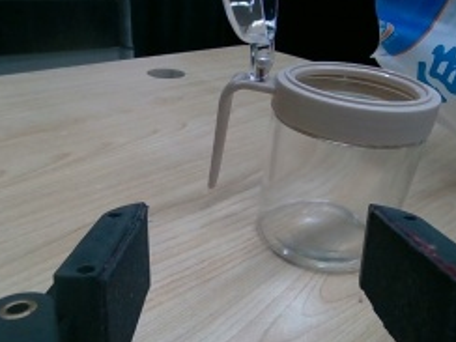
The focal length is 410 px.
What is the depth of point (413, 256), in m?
0.080
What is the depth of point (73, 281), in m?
0.068
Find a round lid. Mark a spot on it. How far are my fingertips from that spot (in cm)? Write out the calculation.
Where the fingertips would meet: pixel (251, 238), depth ≈ 11.4 cm
Round lid: pixel (352, 103), depth ≈ 17.2 cm
Forward = object depth - fingertip depth = 17.2 - 11.4 = 5.8 cm
Right of the fingertips ≈ 4.8 cm
Down from the fingertips ≈ -5.3 cm
Distance = √(forward² + right² + down²) = √(5.8² + 4.8² + (-5.3)²) = 9.2 cm
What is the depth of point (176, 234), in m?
0.241
